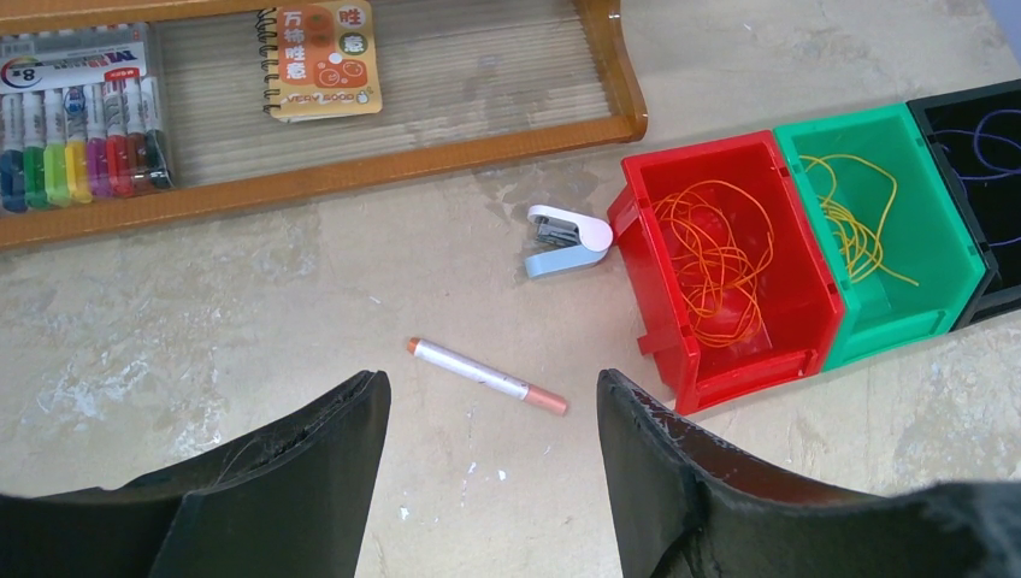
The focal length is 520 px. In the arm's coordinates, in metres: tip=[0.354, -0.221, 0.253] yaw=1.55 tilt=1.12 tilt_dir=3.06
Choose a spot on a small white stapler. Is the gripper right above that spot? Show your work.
Small white stapler: pixel (572, 231)
Spot straight below the gripper: (461, 421)
Offset right in the picture ≈ 0.079 m
Offset up in the picture ≈ 0.141 m
Picture right, in the arm's axes = (cos(yaw), sin(yaw)) = (cos(1.55), sin(1.55)) = (0.021, 1.000)
Picture up, in the arm's axes = (-sin(yaw), cos(yaw)) = (-1.000, 0.021)
Move = offset right × picture right + offset up × picture up = 0.079 × (0.021, 1.000) + 0.141 × (-1.000, 0.021) = (-0.139, 0.082) m
Goal = tip + move = (0.354, -0.221) + (-0.139, 0.082) = (0.215, -0.139) m
Length of the move = √((-0.139)² + 0.082²) = 0.161 m
Lined up (within 0.02 m)? 0.161 ≥ 0.02, so no
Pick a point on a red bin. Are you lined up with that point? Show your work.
Red bin: pixel (714, 372)
Spot straight below the gripper: (461, 421)
Offset right in the picture ≈ 0.176 m
Offset up in the picture ≈ 0.033 m
Picture right, in the arm's axes = (cos(yaw), sin(yaw)) = (cos(1.55), sin(1.55)) = (0.021, 1.000)
Picture up, in the arm's axes = (-sin(yaw), cos(yaw)) = (-1.000, 0.021)
Move = offset right × picture right + offset up × picture up = 0.176 × (0.021, 1.000) + 0.033 × (-1.000, 0.021) = (-0.029, 0.177) m
Goal = tip + move = (0.354, -0.221) + (-0.029, 0.177) = (0.325, -0.044) m
Length of the move = √((-0.029)² + 0.177²) = 0.179 m
Lined up (within 0.02 m)? 0.179 ≥ 0.02, so no
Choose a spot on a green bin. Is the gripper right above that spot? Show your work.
Green bin: pixel (884, 129)
Spot straight below the gripper: (461, 421)
Offset right in the picture ≈ 0.320 m
Offset up in the picture ≈ 0.221 m
Picture right, in the arm's axes = (cos(yaw), sin(yaw)) = (cos(1.55), sin(1.55)) = (0.021, 1.000)
Picture up, in the arm's axes = (-sin(yaw), cos(yaw)) = (-1.000, 0.021)
Move = offset right × picture right + offset up × picture up = 0.320 × (0.021, 1.000) + 0.221 × (-1.000, 0.021) = (-0.214, 0.325) m
Goal = tip + move = (0.354, -0.221) + (-0.214, 0.325) = (0.140, 0.104) m
Length of the move = √((-0.214)² + 0.325²) = 0.389 m
Lined up (within 0.02 m)? 0.389 ≥ 0.02, so no
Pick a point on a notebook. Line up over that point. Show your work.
Notebook: pixel (317, 36)
Spot straight below the gripper: (461, 421)
Offset right in the picture ≈ -0.122 m
Offset up in the picture ≈ 0.286 m
Picture right, in the arm's axes = (cos(yaw), sin(yaw)) = (cos(1.55), sin(1.55)) = (0.021, 1.000)
Picture up, in the arm's axes = (-sin(yaw), cos(yaw)) = (-1.000, 0.021)
Move = offset right × picture right + offset up × picture up = -0.122 × (0.021, 1.000) + 0.286 × (-1.000, 0.021) = (-0.289, -0.116) m
Goal = tip + move = (0.354, -0.221) + (-0.289, -0.116) = (0.065, -0.337) m
Length of the move = √((-0.289)² + (-0.116)²) = 0.311 m
Already lined up (within 0.02 m)? 0.311 ≥ 0.02, so no
